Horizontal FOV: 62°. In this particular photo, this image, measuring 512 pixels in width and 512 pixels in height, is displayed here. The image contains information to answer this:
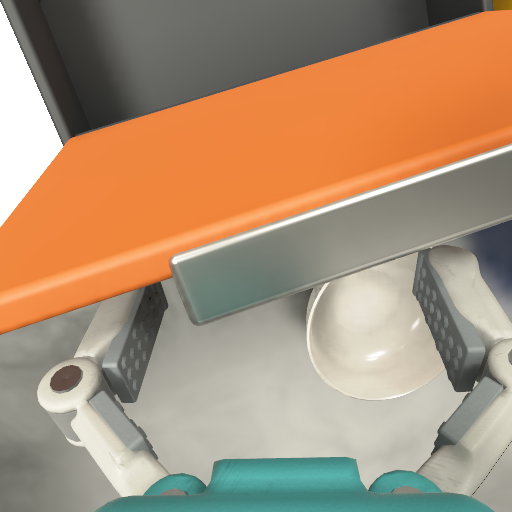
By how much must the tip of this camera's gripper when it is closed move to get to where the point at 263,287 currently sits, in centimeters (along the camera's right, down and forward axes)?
(-0.7, 0.0, -3.9)

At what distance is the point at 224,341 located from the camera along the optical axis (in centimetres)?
30.2

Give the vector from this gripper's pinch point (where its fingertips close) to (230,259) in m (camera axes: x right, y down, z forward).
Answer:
(-0.013, -0.005, -0.042)

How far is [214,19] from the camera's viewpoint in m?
0.235

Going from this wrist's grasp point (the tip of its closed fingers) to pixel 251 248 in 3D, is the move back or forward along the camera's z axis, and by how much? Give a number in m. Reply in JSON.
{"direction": "back", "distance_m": 0.042}

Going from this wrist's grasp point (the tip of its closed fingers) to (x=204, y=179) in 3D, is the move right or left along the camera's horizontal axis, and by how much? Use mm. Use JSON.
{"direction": "left", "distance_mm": 20}

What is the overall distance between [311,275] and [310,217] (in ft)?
0.037

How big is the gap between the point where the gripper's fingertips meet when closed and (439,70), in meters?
0.080

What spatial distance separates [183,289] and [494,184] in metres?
0.062

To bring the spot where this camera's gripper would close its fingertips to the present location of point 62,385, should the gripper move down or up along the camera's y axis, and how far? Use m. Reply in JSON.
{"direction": "down", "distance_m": 0.021}

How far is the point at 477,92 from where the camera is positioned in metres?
0.103

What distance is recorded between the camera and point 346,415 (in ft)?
1.117

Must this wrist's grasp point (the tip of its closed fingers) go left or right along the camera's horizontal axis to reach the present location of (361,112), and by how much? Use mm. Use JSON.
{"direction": "right", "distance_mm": 20}

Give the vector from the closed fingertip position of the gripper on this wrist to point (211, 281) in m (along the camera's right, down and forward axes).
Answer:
(-0.016, -0.001, -0.042)

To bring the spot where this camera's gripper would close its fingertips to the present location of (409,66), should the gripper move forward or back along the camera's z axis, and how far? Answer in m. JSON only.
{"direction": "forward", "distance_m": 0.027}

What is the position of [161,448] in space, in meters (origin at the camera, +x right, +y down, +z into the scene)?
(-0.071, 0.145, 0.321)

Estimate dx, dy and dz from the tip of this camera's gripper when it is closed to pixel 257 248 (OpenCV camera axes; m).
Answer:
(-0.008, -0.007, -0.042)

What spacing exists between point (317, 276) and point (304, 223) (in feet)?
0.036

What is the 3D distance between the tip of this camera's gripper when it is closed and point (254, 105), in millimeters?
71

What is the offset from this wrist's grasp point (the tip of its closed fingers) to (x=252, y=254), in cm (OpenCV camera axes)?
(-0.9, -0.6, -4.2)
